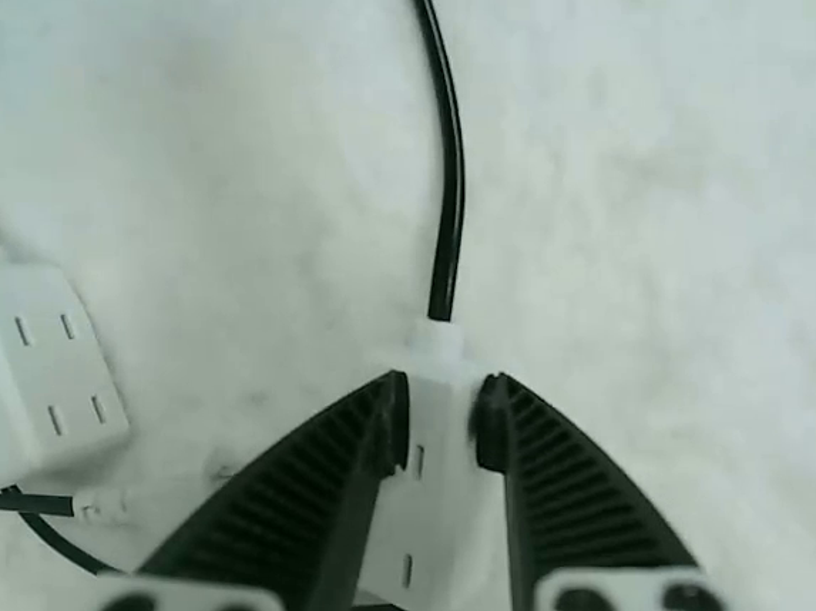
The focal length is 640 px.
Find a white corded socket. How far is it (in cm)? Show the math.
Position in the image: (54, 412)
Opposite edges: (56, 268), (56, 466)
Size in the image = 466 - 268 = 198 px
True size ~ 5.0 cm
Distance from the camera = focal length * true size / size in the image = 640 * 5.0 / 198 = 16.2 cm
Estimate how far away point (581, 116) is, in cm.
12.8
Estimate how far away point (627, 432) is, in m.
0.133
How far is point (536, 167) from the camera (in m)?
0.131
